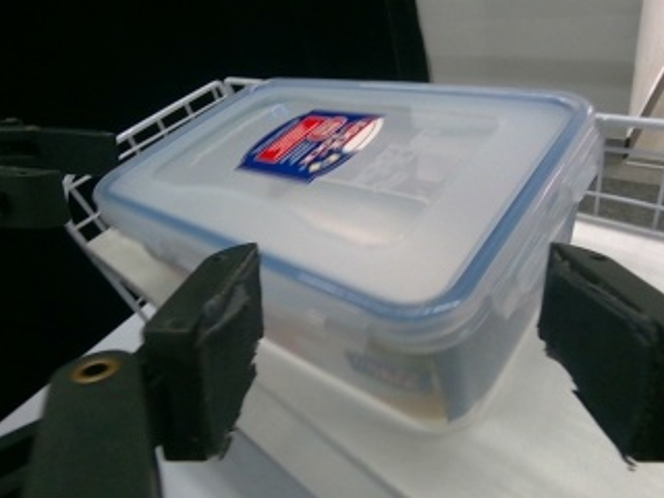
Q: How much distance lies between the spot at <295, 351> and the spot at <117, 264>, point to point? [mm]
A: 166 mm
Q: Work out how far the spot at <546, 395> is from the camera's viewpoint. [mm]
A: 149 mm
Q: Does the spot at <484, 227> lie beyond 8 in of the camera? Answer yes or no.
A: No
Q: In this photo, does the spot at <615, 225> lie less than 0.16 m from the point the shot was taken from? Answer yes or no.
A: No
